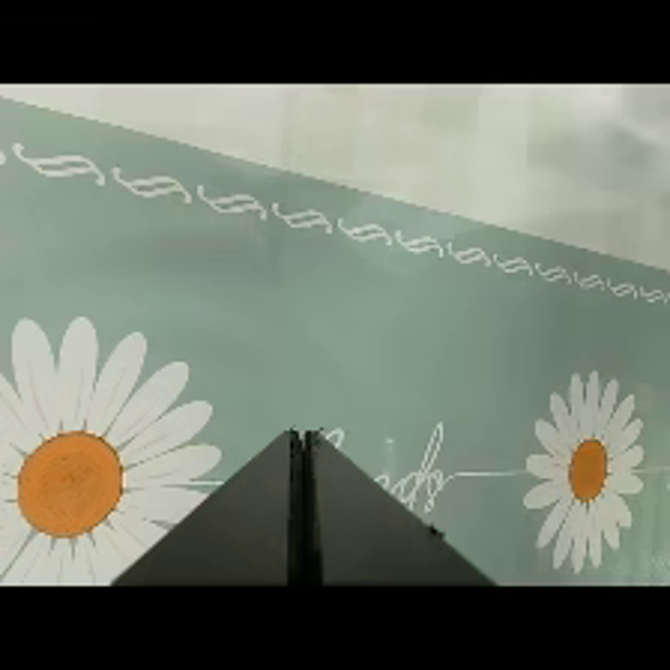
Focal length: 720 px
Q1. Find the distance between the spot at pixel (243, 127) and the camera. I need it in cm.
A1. 30.1cm.

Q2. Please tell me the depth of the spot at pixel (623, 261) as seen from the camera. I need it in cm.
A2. 45.7cm.

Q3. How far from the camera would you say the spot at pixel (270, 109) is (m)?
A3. 0.308m.

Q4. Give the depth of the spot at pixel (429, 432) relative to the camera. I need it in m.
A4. 0.367m.

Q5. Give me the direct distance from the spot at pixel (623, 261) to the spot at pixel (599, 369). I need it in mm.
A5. 72mm.

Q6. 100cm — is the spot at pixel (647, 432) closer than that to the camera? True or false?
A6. True.

